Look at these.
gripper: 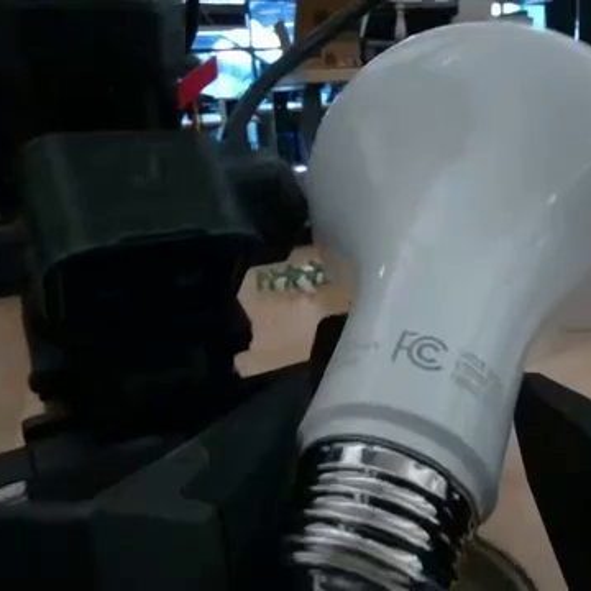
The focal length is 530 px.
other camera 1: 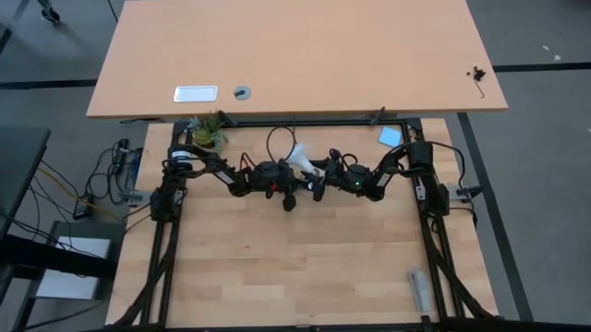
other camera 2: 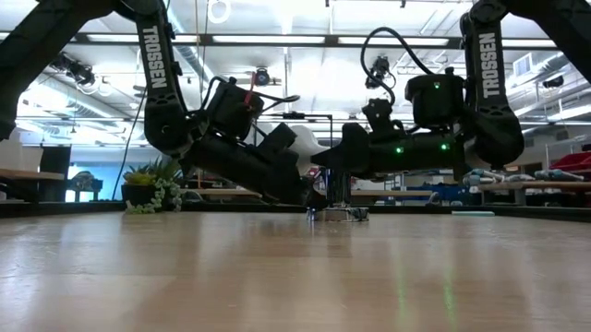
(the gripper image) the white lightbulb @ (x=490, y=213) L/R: right
